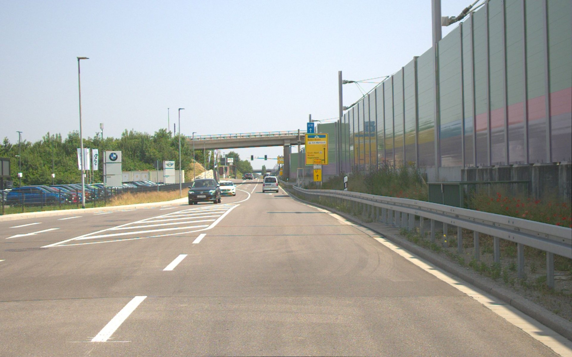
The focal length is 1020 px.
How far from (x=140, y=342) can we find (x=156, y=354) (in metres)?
0.58

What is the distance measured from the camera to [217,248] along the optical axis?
767 inches

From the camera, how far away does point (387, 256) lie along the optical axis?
1738 centimetres

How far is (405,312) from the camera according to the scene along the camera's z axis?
10545 millimetres

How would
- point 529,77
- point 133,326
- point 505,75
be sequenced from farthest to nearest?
point 505,75, point 529,77, point 133,326

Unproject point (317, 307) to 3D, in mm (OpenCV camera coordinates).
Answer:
(349, 1396, 10829)

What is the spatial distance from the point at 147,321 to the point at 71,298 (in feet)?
7.67

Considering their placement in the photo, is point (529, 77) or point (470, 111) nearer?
point (529, 77)

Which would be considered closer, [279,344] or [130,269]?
[279,344]

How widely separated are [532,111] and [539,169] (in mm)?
2247

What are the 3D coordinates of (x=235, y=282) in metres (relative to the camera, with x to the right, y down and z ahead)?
(-0.63, 1.39, 13.30)

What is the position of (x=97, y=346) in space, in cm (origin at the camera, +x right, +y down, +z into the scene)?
(-155, 142, 850)

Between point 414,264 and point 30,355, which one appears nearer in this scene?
point 30,355

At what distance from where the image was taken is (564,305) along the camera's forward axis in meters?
10.4

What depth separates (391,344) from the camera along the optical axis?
8594mm

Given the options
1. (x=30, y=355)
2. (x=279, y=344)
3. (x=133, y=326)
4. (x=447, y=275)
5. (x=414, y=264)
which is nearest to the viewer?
(x=30, y=355)

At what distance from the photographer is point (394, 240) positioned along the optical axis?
70.8 ft

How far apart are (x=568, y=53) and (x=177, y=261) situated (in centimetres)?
1012

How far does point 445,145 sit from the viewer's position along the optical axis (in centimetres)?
3723

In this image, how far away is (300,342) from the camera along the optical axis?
8670mm

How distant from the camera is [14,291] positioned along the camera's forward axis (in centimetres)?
1282

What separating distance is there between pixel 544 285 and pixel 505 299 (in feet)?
3.33

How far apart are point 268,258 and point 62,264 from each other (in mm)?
3370
